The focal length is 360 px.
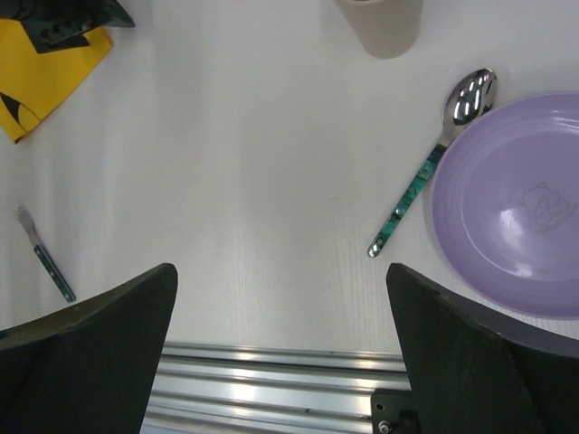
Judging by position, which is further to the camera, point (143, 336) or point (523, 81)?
point (523, 81)

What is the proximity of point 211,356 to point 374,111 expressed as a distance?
0.36m

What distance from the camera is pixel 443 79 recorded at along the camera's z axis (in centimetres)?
36.2

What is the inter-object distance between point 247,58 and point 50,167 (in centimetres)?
38.3

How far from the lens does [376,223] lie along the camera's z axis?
38.4 centimetres

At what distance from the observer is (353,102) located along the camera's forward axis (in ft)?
1.29

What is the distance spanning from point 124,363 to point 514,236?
35.4cm

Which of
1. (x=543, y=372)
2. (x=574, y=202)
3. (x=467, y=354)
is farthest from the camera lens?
(x=574, y=202)

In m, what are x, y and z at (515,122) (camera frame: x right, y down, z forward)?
(0.212, -0.092, 0.329)

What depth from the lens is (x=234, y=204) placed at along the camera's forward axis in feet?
1.47

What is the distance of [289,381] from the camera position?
0.42 meters

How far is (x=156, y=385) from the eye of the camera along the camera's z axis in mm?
491

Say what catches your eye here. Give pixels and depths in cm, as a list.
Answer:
- spoon (425, 172): 35.9 cm

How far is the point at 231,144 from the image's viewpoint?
450 mm

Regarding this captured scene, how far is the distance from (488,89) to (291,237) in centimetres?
25.0

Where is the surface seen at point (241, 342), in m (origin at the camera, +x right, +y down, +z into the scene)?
(-0.061, 0.153, 0.444)

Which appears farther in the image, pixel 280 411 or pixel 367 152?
pixel 280 411

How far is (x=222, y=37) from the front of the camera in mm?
458
